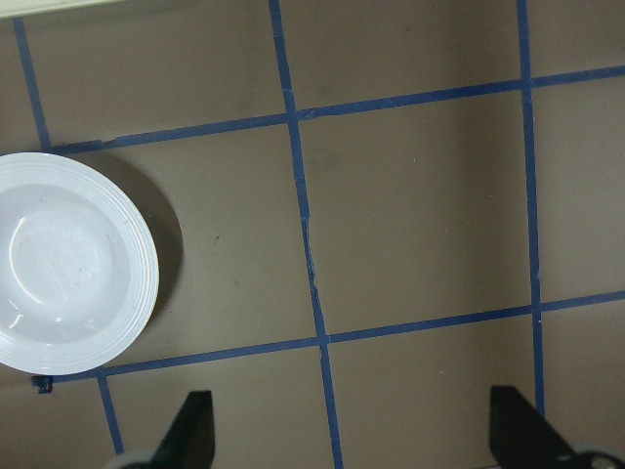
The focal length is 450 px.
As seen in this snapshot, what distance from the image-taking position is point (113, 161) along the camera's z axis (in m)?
0.452

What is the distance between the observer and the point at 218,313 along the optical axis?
1.596 feet

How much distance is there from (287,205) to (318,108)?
0.337 ft

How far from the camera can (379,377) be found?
51.0cm

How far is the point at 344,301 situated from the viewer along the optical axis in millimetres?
491

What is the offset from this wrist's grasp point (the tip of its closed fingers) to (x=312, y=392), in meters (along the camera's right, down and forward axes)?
(-0.018, 0.121, 0.350)

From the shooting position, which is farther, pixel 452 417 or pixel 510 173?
pixel 452 417

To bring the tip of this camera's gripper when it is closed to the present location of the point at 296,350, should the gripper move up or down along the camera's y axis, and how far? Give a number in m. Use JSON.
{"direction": "down", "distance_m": 0.071}

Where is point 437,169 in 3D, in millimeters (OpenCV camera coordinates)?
(123, -64, 469)

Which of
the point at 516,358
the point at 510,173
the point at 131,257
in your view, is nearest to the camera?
the point at 131,257

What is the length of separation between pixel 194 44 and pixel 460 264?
353 mm

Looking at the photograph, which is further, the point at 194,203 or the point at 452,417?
the point at 452,417

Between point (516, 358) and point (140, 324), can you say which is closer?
point (140, 324)

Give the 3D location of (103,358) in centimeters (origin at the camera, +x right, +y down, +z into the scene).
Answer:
(-21.9, 12.9, 45.8)

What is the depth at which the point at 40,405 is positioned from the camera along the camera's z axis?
19.63 inches

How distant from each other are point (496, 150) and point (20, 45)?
1.575 ft

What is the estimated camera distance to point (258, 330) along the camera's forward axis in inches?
19.39

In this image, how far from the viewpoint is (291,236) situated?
1.558 feet

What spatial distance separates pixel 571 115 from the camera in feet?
1.524

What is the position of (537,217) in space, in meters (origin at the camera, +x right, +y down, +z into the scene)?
(0.235, -0.015, 0.483)

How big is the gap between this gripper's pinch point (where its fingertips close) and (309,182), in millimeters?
326

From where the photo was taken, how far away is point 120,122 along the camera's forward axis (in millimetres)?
445

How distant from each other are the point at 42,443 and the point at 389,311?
0.419 metres

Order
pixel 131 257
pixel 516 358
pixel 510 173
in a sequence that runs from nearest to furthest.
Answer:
pixel 131 257
pixel 510 173
pixel 516 358

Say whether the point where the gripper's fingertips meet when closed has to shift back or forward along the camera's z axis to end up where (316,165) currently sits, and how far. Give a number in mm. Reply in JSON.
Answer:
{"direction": "forward", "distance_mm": 303}

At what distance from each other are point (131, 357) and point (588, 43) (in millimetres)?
579

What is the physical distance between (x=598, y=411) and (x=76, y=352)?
1.931ft
